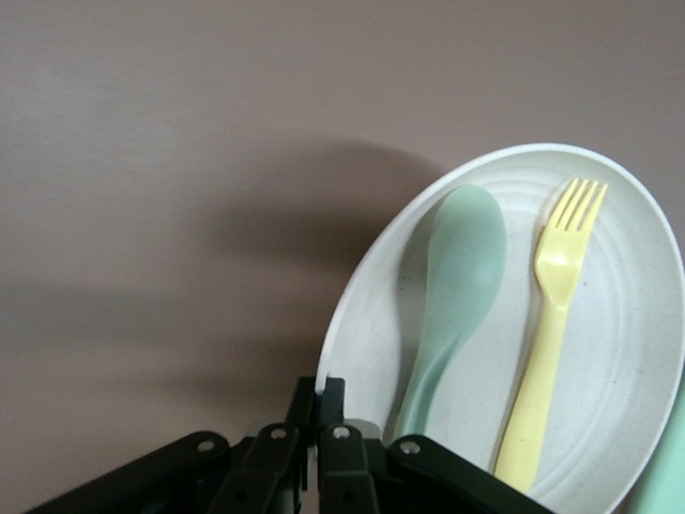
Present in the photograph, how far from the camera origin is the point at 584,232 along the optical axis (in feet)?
0.61

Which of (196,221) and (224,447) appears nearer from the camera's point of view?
(224,447)

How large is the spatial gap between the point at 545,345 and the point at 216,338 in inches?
6.93

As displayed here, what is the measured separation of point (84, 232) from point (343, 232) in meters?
0.14

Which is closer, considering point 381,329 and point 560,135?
point 381,329

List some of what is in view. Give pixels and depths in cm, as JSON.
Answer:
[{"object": "fork", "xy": [549, 332], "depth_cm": 19.8}, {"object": "plate", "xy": [630, 320], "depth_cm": 21.0}, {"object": "spoon", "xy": [454, 289], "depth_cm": 16.5}]

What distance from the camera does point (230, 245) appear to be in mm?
233

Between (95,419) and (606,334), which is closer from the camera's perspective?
(606,334)

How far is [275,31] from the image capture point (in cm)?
22.0

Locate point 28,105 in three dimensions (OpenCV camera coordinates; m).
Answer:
(-0.154, -0.076, 0.199)

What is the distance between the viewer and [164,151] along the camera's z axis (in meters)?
0.22

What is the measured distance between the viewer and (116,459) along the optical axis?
239 mm

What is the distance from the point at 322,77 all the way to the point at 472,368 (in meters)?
0.17

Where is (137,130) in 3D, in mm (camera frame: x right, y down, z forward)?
(-107, -68, 212)

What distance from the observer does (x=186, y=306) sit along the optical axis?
0.23 metres

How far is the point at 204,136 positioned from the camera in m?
0.22

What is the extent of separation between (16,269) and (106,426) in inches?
3.88

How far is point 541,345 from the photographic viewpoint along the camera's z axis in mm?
199
